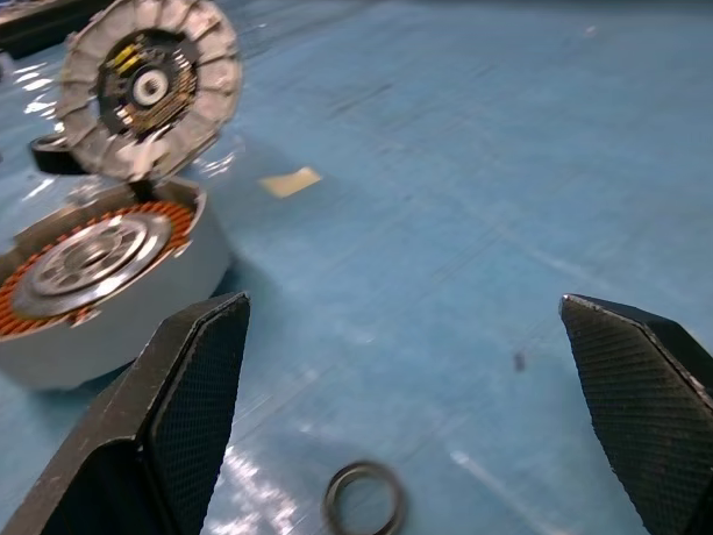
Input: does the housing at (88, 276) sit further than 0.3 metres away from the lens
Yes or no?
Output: no
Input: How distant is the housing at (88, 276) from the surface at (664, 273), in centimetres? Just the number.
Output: 19.9
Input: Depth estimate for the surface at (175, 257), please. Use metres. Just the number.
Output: 0.149
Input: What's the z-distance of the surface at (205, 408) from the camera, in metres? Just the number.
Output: 0.075
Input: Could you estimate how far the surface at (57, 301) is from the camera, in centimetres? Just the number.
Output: 15.3
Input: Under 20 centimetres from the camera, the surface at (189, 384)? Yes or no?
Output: yes
